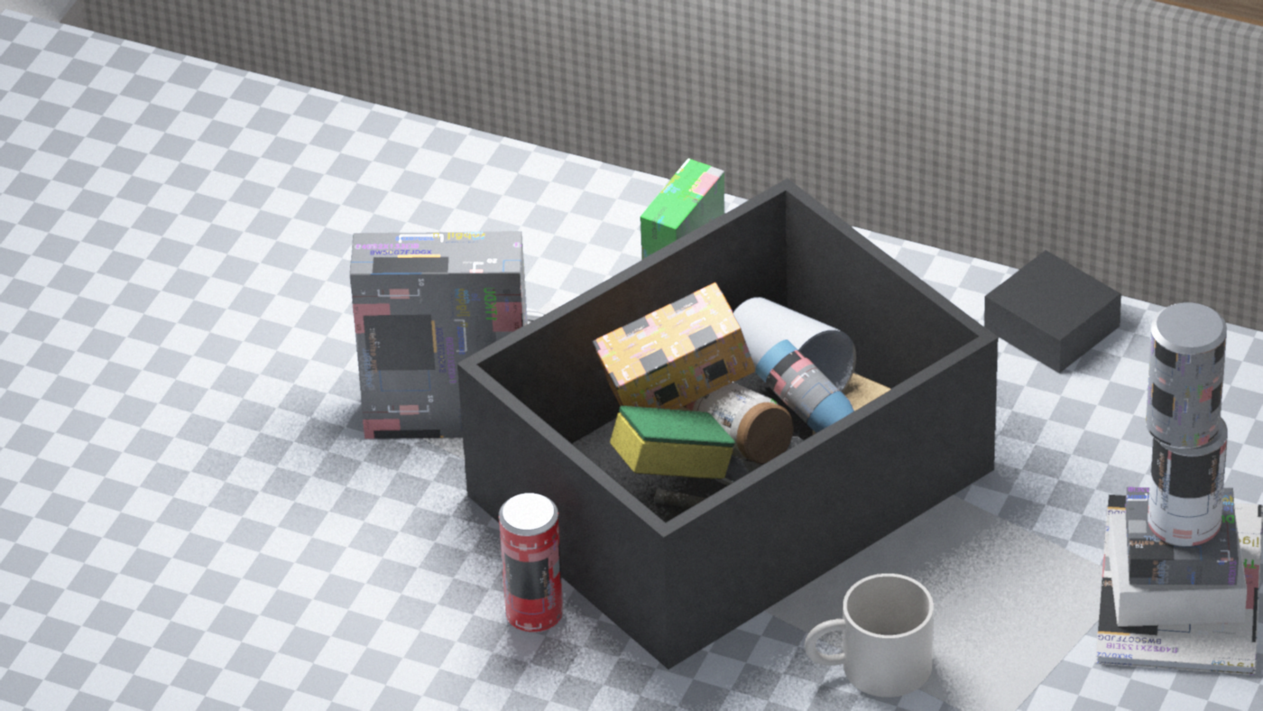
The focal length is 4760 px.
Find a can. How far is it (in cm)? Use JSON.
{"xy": [1187, 491], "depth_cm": 424.5}
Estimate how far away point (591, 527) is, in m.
4.32
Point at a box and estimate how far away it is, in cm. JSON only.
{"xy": [428, 321], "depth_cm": 445.5}
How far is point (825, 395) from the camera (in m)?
4.39
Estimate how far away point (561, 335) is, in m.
4.44
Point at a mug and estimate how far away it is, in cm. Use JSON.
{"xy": [882, 635], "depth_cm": 424.1}
